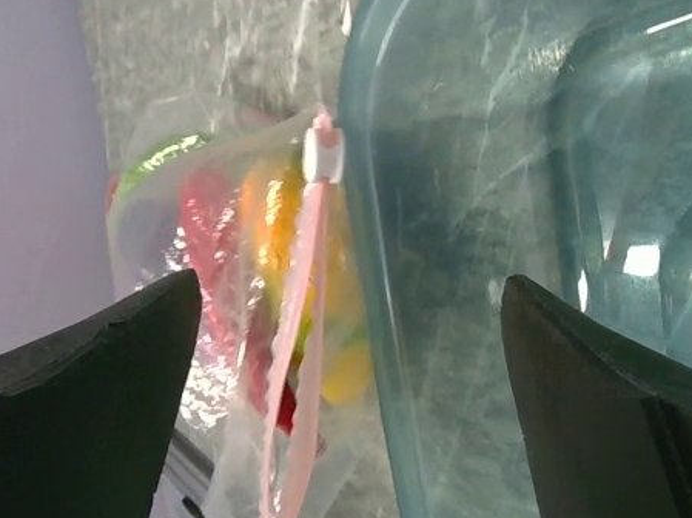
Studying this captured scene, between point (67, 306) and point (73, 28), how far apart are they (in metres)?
0.342

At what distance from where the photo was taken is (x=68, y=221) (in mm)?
754

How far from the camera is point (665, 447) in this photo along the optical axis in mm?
65

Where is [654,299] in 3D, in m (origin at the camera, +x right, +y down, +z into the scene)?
(0.115, 0.015, 0.223)

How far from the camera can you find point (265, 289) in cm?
28.3

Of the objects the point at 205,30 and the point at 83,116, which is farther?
the point at 83,116

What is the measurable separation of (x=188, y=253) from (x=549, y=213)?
183 millimetres

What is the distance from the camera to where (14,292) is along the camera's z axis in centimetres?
73.0

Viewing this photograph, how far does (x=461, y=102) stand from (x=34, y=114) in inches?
24.50

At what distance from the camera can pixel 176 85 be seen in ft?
1.712

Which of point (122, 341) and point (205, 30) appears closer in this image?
point (122, 341)

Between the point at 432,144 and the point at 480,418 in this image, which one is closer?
the point at 432,144

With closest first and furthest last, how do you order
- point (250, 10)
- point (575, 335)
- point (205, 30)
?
point (575, 335) < point (250, 10) < point (205, 30)

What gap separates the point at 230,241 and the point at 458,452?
0.171 meters

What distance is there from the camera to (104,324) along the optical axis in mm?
109

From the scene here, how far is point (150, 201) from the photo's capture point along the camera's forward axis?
348 millimetres

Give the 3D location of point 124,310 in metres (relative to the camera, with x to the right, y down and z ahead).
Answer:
(-0.042, 0.010, 0.118)

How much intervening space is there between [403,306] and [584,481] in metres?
0.257

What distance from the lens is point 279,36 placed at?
1.234 ft

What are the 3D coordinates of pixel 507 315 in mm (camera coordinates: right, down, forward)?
(37, 13, 140)

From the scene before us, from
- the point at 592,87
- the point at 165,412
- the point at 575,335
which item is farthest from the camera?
the point at 592,87

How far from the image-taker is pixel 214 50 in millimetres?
451

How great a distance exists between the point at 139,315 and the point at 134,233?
0.849ft
